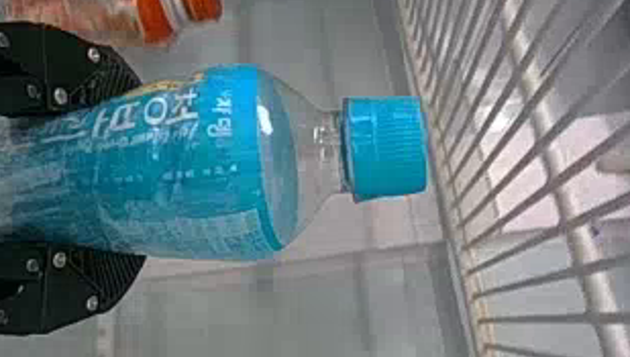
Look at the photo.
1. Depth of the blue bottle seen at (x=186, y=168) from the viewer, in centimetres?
11.1
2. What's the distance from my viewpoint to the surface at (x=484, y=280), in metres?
0.339
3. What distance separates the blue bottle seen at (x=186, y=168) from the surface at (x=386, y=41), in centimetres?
34.7
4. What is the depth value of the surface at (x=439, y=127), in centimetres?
35.3
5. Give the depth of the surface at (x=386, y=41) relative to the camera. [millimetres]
419
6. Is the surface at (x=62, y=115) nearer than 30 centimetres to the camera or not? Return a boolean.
true
